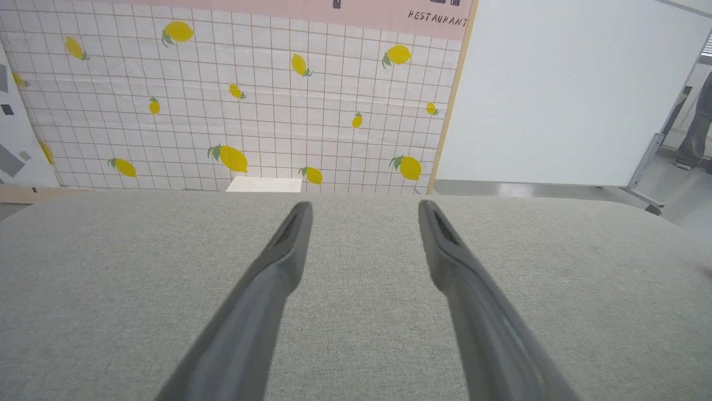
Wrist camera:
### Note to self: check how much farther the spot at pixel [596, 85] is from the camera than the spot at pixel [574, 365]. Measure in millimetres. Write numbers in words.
Eight hundred eighty millimetres.

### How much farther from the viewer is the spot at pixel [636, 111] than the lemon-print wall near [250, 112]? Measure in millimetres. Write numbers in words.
Three hundred fifty-three millimetres.

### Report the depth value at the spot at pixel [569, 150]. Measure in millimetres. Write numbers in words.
One thousand two hundred seventeen millimetres.

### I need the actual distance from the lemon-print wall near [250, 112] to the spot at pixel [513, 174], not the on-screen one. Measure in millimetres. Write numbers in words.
One thousand one hundred forty-five millimetres.

